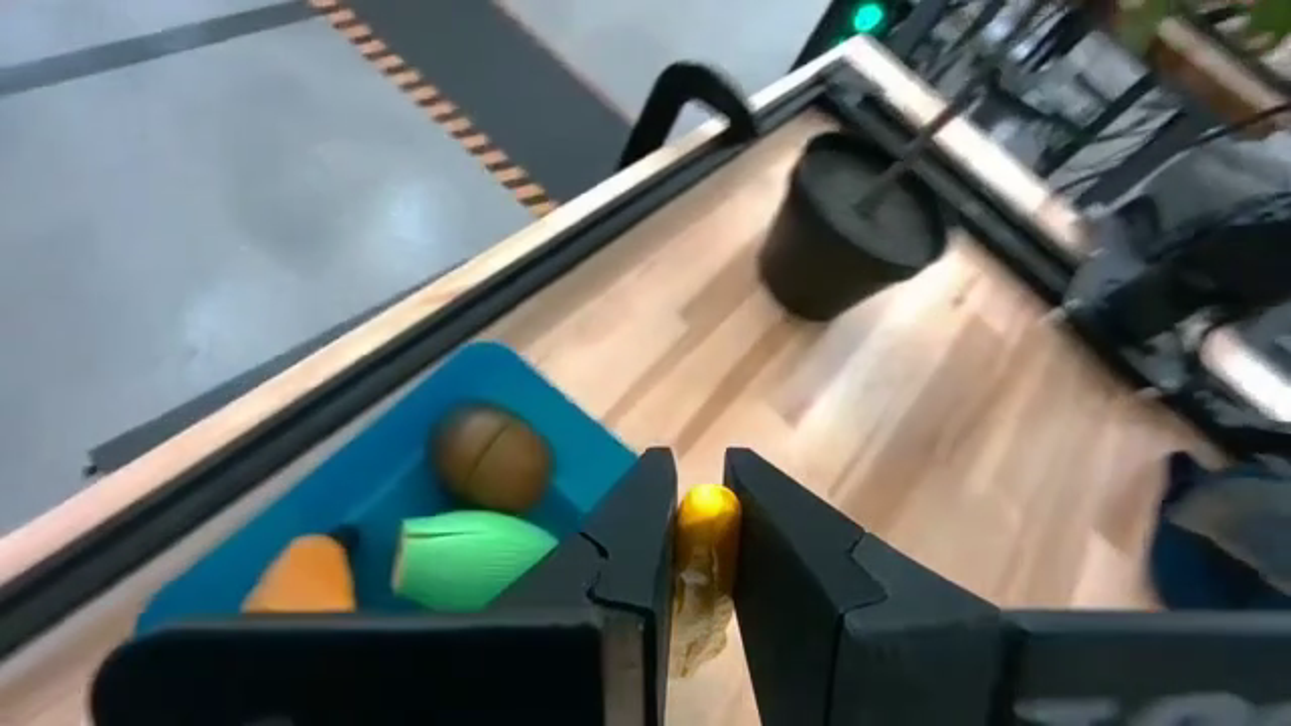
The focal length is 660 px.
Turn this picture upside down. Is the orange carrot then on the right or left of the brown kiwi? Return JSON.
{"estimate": "right"}
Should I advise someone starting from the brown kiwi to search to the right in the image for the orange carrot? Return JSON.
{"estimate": "no"}
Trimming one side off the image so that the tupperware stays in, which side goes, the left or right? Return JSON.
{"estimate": "right"}
